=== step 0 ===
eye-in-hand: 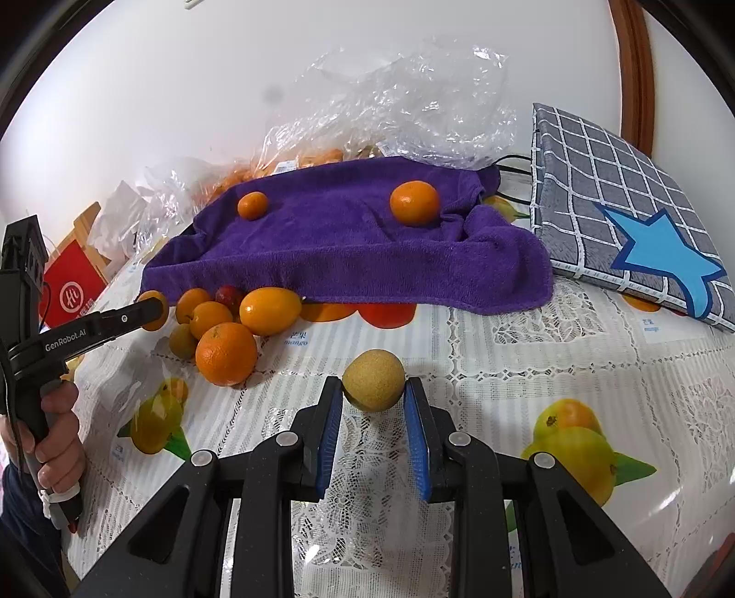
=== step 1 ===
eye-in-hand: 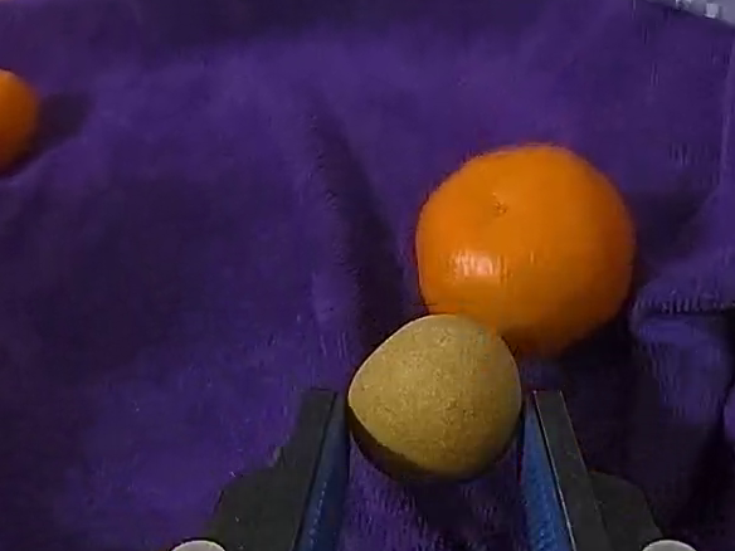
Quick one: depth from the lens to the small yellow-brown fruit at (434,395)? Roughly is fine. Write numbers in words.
One hundred nine millimetres.
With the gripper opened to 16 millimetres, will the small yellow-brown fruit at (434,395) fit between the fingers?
No.
